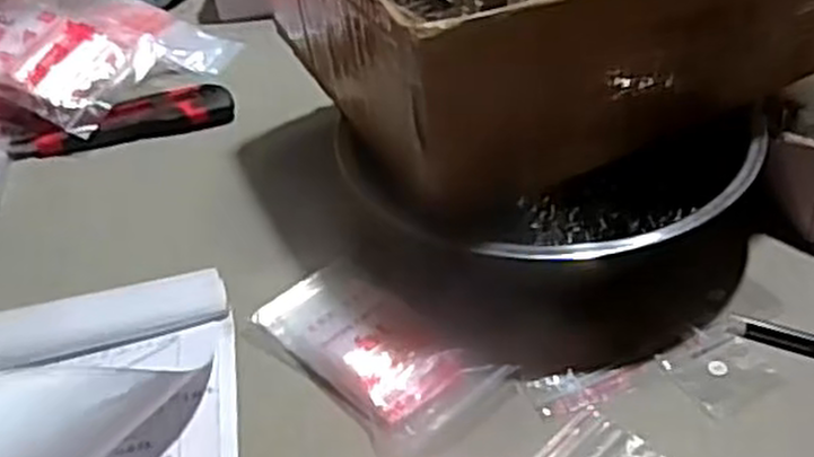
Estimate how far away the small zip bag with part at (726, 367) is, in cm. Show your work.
Edges: (663, 374), (741, 320)
Real size: about 5.1 cm
Size in pixels = sqrt((741 - 663)^2 + (374 - 320)^2) = 95 px
Focal length: about 880 px
Distance from the camera = focal length * real size / size in pixels = 880 * 5.1 / 95 = 47.2 cm
